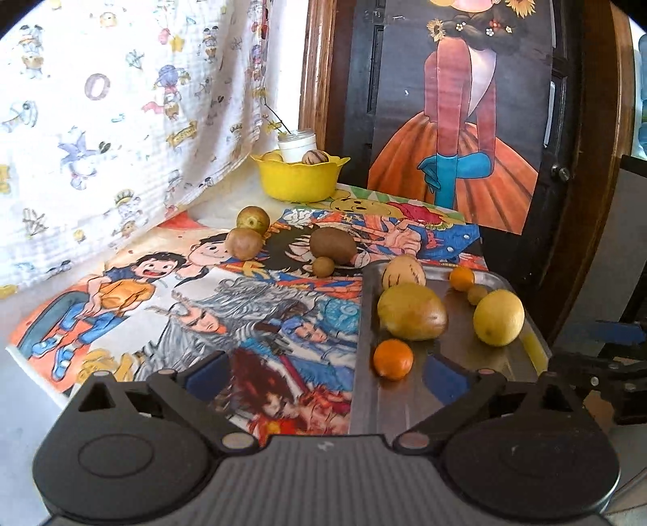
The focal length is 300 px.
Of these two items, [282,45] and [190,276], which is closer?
[190,276]

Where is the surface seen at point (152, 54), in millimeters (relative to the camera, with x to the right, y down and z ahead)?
(-224, -292, 252)

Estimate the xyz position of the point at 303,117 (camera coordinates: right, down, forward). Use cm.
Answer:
(-5.8, -42.6, 69.6)

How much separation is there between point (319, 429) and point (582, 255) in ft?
3.054

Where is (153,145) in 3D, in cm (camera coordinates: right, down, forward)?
(-23.1, -18.2, 32.2)

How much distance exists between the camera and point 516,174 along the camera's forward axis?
817 mm

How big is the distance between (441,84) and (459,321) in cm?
81.7

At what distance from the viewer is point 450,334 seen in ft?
0.942

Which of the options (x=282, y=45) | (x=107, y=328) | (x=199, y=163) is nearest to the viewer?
(x=107, y=328)

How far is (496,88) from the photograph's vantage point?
69.5cm

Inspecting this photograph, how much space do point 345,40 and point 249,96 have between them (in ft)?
1.409

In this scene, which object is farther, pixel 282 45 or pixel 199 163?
pixel 282 45

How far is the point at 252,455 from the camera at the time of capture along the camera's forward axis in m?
0.053

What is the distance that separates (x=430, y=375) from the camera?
0.427 feet

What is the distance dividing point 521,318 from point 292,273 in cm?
27.0

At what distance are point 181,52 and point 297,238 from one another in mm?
351

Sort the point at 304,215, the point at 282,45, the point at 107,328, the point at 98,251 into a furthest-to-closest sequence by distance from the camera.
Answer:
the point at 282,45 → the point at 304,215 → the point at 98,251 → the point at 107,328

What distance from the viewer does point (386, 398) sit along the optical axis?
0.215 metres

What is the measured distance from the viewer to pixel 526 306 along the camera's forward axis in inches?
40.34

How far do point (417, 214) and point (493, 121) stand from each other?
0.502m

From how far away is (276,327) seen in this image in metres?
0.275

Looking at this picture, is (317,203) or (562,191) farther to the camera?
(562,191)

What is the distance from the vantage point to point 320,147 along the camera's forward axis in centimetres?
73.3
